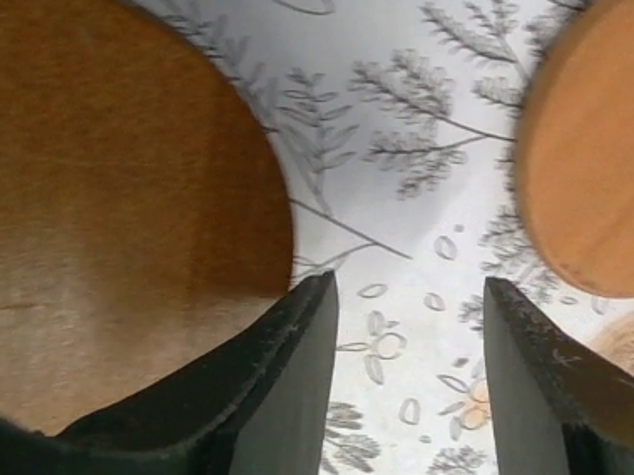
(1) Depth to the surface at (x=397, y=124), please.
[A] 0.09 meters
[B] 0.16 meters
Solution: B
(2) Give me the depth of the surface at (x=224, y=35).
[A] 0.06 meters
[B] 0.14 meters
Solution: B
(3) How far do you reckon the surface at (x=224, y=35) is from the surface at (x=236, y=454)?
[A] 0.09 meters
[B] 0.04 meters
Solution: A
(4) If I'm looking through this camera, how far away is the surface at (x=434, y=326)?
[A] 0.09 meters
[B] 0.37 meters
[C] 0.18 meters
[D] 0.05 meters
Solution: C
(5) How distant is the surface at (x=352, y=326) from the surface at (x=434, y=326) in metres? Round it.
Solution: 0.02 meters
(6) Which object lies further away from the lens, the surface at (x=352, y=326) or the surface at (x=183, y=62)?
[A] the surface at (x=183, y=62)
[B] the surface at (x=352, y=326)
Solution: B
